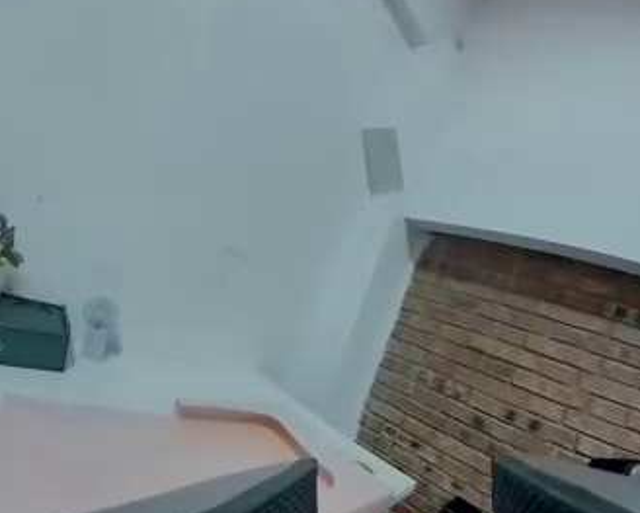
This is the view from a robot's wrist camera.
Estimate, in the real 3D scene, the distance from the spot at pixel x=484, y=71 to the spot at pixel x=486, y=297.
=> 93.6cm
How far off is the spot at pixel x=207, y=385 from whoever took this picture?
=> 65.3cm
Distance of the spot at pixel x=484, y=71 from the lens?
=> 102.1cm
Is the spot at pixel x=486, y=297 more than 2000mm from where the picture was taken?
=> no
